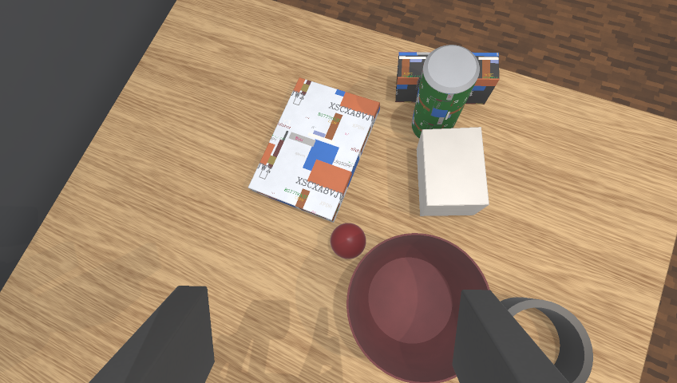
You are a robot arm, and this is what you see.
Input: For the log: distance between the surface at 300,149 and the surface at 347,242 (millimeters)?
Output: 139 mm
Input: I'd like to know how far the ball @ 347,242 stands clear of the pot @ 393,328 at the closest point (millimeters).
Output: 18 mm
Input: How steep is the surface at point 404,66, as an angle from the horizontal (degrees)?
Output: 0°
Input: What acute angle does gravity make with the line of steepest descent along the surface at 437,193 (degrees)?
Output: 90°
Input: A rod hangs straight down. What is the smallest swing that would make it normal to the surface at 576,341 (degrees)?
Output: 90°
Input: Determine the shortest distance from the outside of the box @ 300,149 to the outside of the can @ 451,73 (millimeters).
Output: 46 mm
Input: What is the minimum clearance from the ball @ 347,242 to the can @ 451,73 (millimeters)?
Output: 141 mm
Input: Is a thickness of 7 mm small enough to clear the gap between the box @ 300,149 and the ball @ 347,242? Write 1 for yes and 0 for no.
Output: 1
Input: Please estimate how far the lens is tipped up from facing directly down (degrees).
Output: 15°
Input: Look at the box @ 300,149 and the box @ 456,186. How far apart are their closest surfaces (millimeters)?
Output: 65 mm
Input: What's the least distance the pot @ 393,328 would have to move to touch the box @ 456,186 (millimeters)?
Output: 36 mm
